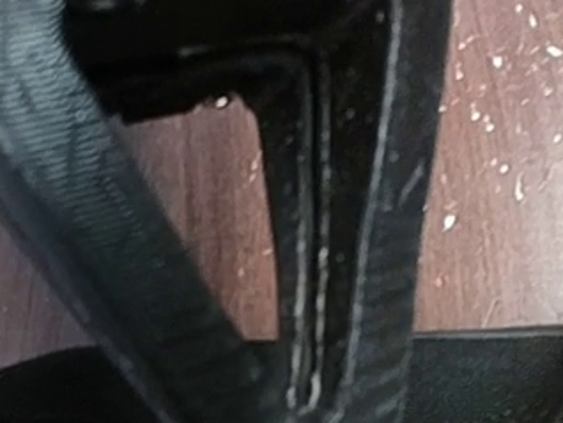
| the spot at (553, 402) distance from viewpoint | 11.9 centimeters. |
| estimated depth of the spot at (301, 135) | 7.5 centimeters. |
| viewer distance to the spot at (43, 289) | 19.9 centimeters. |
